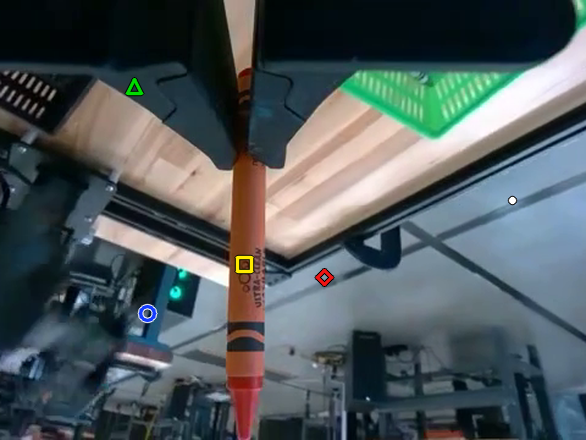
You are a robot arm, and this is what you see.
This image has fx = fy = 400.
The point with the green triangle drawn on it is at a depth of 0.06 m.
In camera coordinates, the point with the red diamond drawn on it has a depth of 2.72 m.
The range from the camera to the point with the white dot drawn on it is 1.85 m.
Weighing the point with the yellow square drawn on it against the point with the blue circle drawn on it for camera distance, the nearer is the point with the yellow square drawn on it.
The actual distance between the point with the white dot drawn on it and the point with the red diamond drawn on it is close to 1.28 m.
